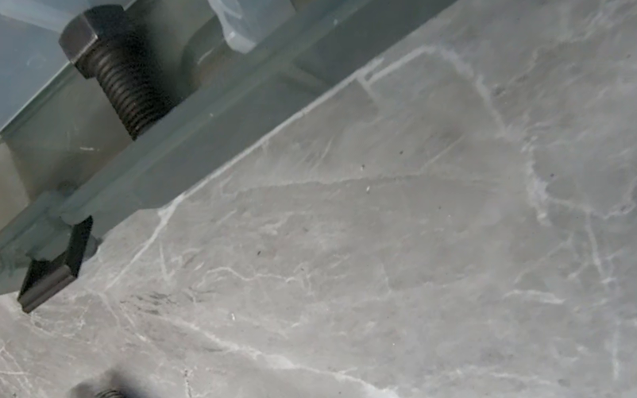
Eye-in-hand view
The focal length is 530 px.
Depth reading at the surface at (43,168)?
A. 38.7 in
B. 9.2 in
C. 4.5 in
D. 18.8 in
B
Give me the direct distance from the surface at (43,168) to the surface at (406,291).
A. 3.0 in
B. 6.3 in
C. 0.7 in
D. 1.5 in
B
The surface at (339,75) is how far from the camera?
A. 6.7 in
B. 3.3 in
A
